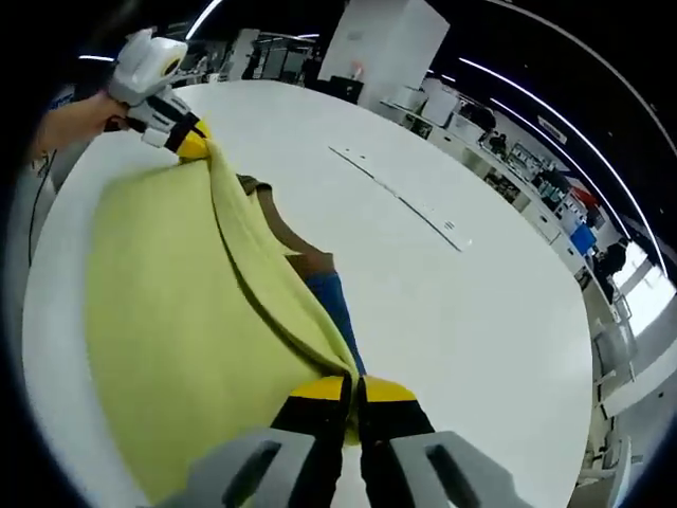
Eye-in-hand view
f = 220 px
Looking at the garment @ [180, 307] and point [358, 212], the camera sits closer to the garment @ [180, 307].
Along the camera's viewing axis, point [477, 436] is 12.0 cm out.
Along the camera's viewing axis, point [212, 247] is 14.9 cm out.
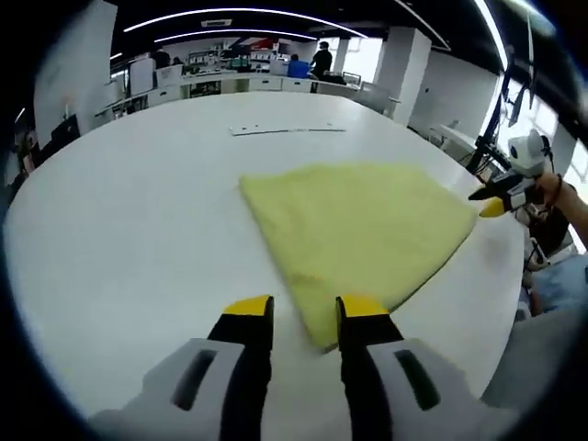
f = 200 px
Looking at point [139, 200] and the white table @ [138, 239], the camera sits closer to the white table @ [138, 239].
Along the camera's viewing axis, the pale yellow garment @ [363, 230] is 21.0 cm out.
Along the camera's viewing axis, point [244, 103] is 58.5 cm out.
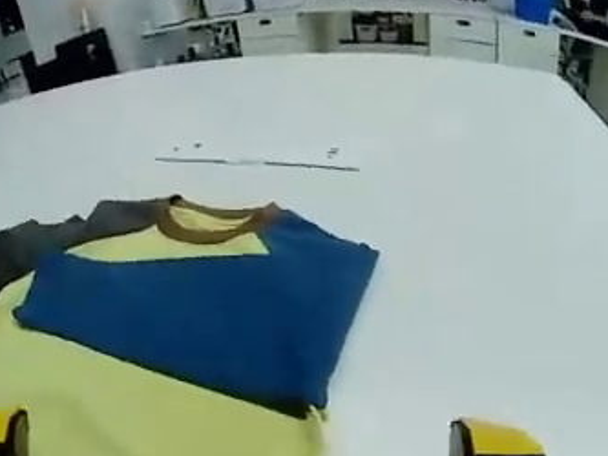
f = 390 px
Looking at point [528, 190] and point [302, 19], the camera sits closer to point [528, 190].
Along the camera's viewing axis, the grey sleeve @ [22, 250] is 35.4 cm out.
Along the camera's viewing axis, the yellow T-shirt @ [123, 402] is 22.3 cm out.
